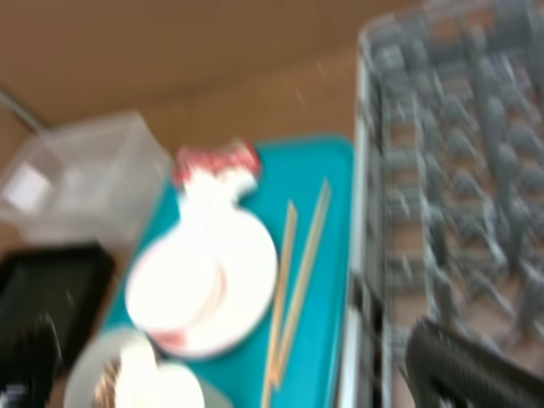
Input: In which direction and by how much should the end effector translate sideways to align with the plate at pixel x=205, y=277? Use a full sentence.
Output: To be in line with the plate at pixel x=205, y=277, the fingertips should slide 0.031 meters to the left.
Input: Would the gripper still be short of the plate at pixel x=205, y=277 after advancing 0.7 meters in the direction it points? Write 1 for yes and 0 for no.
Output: 0
